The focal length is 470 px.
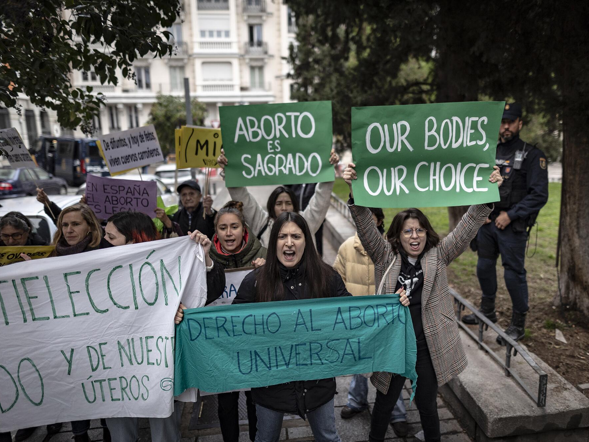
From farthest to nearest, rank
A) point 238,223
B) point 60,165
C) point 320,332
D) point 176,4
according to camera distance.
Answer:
point 60,165
point 176,4
point 238,223
point 320,332

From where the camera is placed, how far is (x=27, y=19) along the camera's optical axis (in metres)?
3.74

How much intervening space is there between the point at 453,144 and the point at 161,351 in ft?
7.71

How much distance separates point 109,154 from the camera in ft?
18.8

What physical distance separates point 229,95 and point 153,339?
42771 millimetres

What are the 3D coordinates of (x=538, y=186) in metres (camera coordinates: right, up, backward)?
(2.21, 0.32, -4.19)

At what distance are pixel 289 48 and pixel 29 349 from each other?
44.5ft

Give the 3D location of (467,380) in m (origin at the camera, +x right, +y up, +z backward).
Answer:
(1.40, -1.29, -3.76)

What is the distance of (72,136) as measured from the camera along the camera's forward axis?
35.6m

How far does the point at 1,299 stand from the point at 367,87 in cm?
790

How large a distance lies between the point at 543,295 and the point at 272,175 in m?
3.87

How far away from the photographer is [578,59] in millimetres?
4161

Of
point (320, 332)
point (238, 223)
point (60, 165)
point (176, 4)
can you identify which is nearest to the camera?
point (320, 332)

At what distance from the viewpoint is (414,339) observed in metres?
2.97

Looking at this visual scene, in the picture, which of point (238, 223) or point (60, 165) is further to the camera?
point (60, 165)

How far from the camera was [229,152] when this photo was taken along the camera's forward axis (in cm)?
401

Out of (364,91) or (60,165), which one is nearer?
(364,91)

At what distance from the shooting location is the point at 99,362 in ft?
9.85

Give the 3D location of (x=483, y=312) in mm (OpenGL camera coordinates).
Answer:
(1996, -970, -4899)

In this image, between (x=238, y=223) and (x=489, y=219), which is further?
(x=489, y=219)

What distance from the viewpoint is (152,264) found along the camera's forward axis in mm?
3066

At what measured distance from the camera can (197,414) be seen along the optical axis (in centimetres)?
404

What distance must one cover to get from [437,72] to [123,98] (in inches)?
1523
